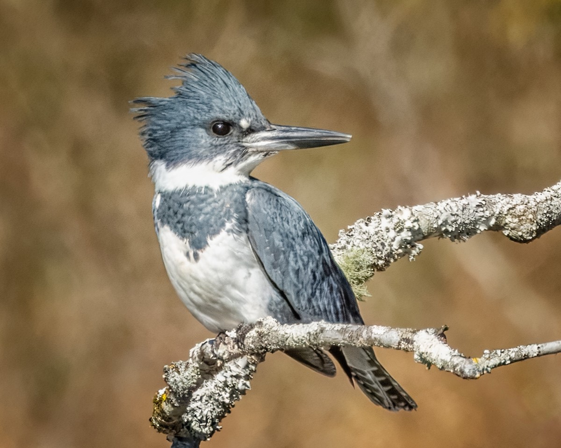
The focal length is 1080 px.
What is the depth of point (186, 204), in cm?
60.8
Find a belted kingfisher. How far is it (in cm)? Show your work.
Position in the image: (245, 222)
Edge pixels: (169, 76), (391, 409)
Size in pixels = √((391 − 169)² + (409 − 76)²) = 400 px
Actual size ≈ 23.0 cm
Distance from the camera = focal length × actual size / size in pixels = 1080 × 23.0 / 400 = 62.1 cm
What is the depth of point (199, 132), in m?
0.620
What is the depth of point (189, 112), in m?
0.621
